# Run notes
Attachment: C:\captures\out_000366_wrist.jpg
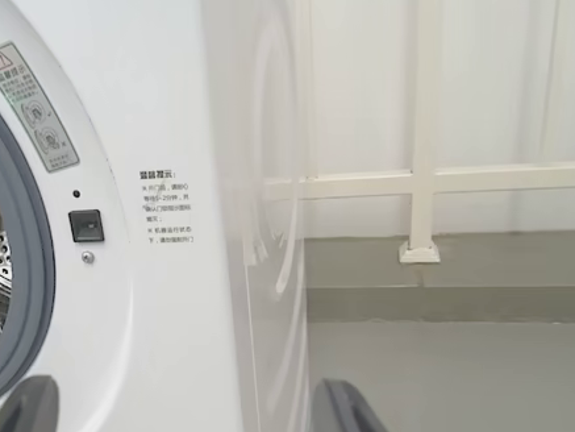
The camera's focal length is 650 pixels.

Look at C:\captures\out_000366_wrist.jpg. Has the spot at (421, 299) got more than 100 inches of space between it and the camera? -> no
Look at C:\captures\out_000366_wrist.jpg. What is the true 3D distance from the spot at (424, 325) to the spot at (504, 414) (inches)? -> 12.3 inches
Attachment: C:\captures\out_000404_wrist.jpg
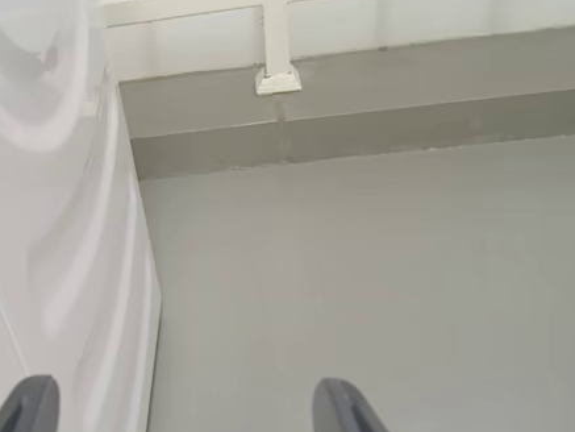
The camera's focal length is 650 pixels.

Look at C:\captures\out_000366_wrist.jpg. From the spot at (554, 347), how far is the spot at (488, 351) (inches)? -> 4.1 inches
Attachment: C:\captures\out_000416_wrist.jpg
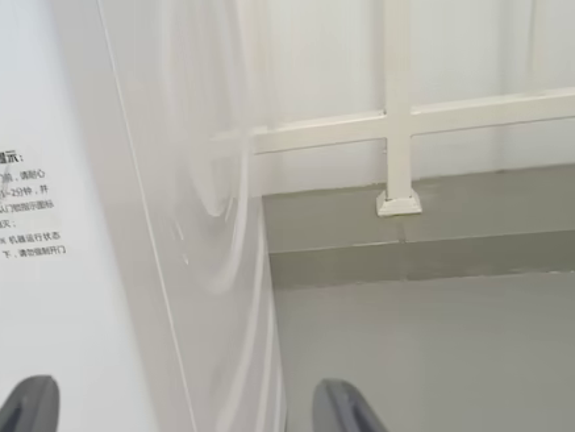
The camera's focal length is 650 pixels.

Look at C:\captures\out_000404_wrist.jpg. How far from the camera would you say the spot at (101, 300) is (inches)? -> 19.5 inches
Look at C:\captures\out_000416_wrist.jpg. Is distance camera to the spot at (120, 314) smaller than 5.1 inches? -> no
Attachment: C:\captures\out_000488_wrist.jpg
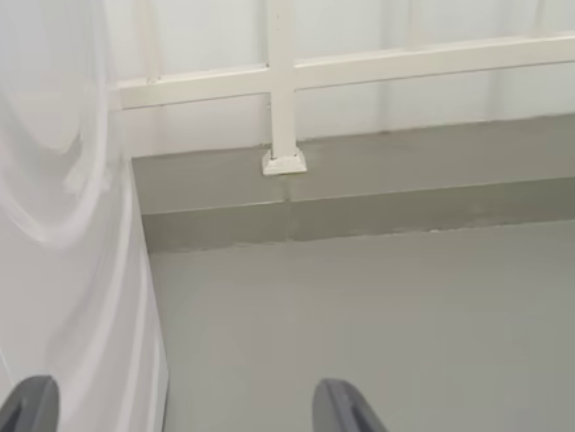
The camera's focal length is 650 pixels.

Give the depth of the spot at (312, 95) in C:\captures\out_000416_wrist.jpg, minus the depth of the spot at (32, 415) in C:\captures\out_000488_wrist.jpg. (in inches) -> 45.0 inches
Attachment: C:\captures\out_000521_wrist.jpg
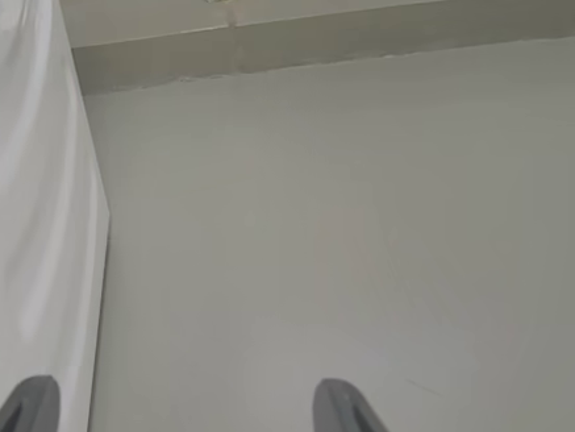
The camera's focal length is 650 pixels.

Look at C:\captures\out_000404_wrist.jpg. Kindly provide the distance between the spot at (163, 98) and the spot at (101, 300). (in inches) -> 30.3 inches
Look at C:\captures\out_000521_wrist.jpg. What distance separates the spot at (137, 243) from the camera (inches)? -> 29.3 inches
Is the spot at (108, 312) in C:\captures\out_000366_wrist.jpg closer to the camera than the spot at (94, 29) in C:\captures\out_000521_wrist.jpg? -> yes
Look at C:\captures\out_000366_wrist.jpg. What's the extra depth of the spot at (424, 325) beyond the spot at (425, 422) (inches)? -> 12.1 inches
